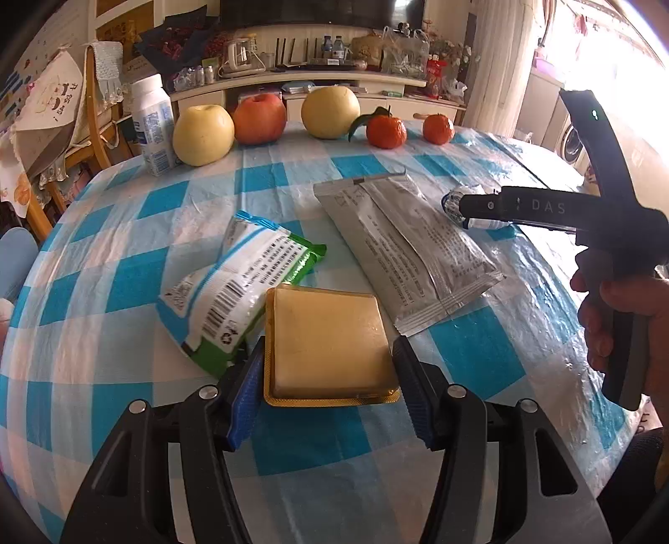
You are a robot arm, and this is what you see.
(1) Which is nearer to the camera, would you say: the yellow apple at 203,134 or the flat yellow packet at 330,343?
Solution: flat yellow packet
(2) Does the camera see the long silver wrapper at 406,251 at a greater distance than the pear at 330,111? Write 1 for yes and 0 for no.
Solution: 0
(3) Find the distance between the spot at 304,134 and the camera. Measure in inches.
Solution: 13.1
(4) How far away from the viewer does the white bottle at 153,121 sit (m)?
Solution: 0.204
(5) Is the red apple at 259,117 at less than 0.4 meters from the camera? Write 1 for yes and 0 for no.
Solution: 1
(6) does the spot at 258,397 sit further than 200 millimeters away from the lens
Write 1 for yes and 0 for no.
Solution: 0
